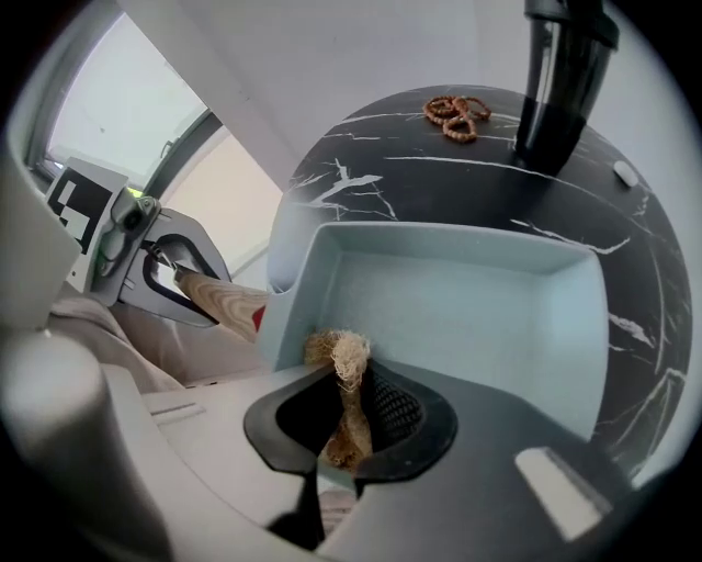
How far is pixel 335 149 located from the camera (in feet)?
0.745

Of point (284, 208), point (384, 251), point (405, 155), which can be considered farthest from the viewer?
point (284, 208)

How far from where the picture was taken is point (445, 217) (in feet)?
0.420

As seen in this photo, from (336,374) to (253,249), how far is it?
1256 millimetres

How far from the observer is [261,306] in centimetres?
10.9

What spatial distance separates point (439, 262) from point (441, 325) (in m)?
0.045

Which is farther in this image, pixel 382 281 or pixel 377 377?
pixel 382 281

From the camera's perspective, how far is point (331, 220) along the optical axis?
0.557 ft

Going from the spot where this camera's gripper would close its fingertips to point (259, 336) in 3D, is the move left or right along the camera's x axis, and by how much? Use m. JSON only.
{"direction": "left", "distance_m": 0.058}

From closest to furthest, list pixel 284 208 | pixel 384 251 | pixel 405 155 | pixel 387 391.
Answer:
pixel 387 391 < pixel 384 251 < pixel 405 155 < pixel 284 208

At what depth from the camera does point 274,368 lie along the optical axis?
9.2 cm

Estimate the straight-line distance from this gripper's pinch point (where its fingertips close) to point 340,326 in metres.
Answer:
0.022

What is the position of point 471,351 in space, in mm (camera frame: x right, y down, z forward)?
(77, 49, 88)

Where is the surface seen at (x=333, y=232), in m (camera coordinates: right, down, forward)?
(-0.013, -0.034, 0.121)

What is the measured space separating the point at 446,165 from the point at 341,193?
12.4 centimetres

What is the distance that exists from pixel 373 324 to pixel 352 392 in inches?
1.88

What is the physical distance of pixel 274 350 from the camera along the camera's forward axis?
96 millimetres

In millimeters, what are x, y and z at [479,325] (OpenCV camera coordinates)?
(85, 32, 92)

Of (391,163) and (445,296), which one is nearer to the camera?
(445,296)

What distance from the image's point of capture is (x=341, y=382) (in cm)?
8.7

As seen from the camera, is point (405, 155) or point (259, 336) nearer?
point (259, 336)

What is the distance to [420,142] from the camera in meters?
0.173

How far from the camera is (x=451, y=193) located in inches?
5.26

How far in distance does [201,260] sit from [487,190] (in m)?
0.279

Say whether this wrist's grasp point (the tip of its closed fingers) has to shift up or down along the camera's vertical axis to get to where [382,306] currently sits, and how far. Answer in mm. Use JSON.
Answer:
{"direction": "up", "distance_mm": 31}

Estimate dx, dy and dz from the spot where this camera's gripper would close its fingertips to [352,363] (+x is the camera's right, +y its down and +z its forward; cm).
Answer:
(0.8, -0.4, -1.9)

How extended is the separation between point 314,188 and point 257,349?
198mm
